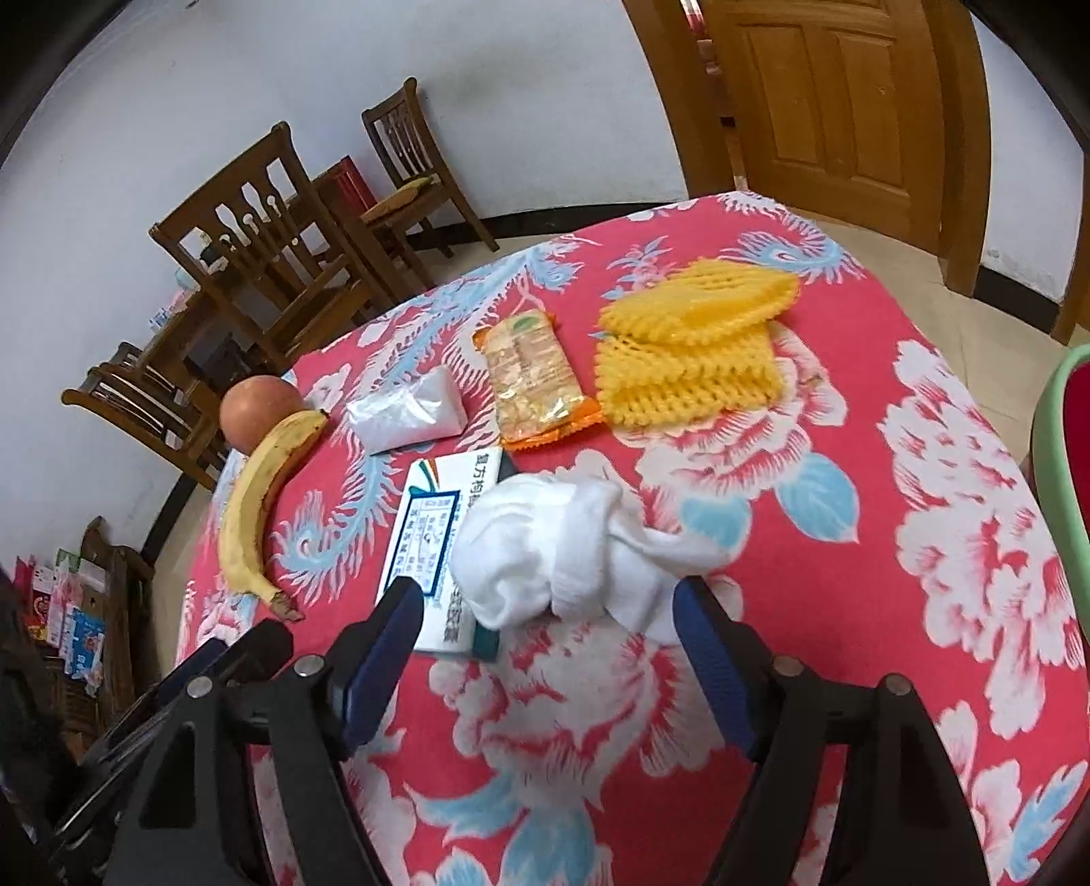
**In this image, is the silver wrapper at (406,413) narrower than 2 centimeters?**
nope

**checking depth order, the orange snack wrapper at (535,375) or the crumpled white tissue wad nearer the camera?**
the crumpled white tissue wad

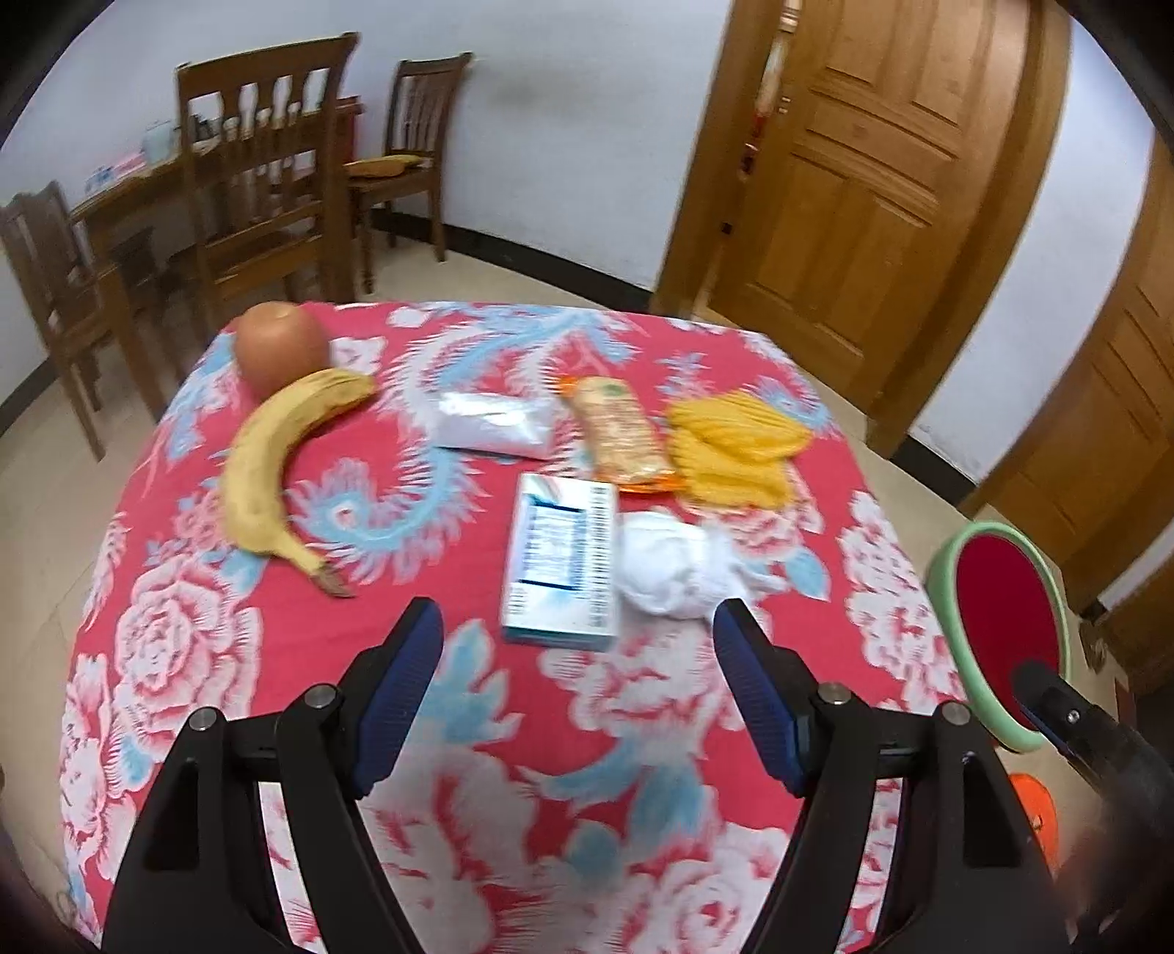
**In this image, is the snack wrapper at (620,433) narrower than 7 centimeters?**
yep

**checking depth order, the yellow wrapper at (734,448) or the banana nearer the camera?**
the banana

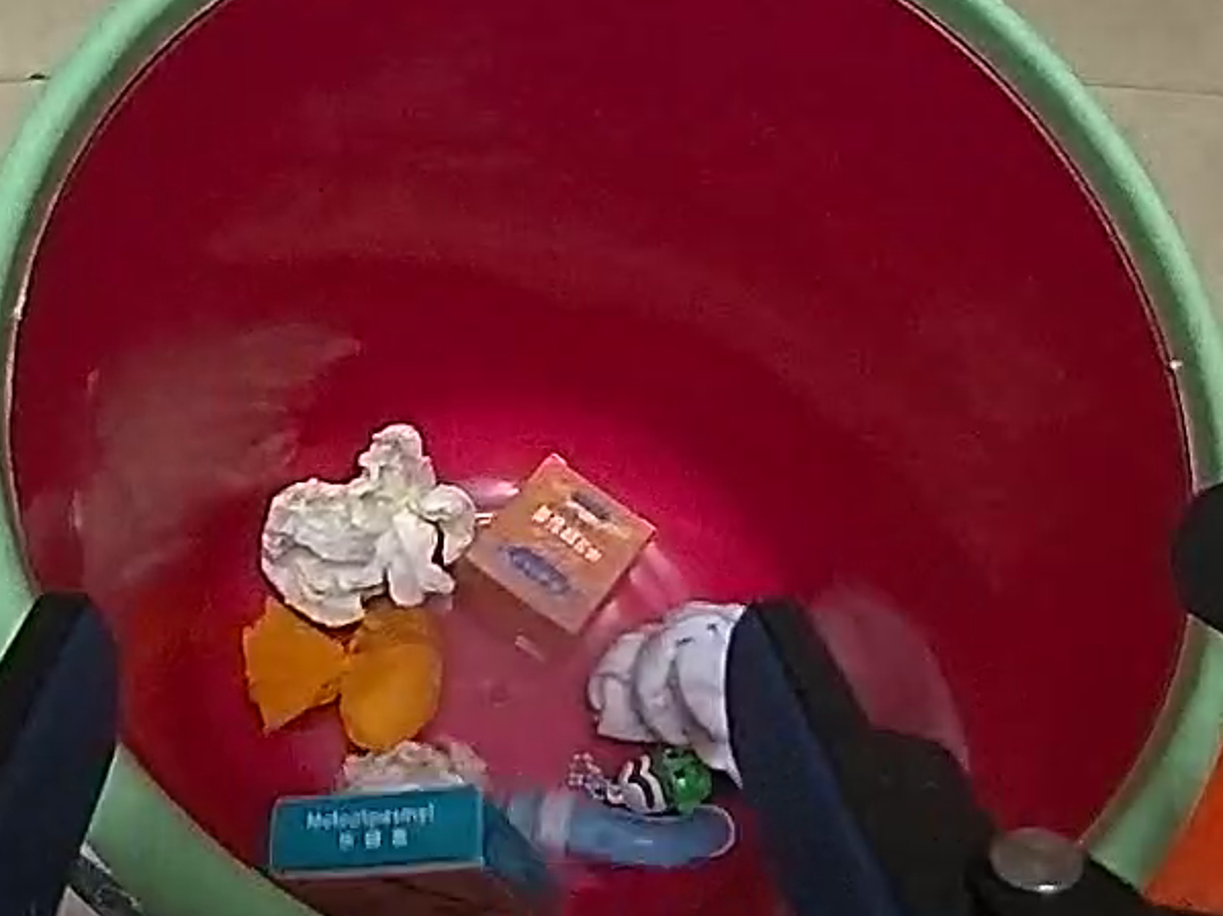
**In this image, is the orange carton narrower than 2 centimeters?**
nope

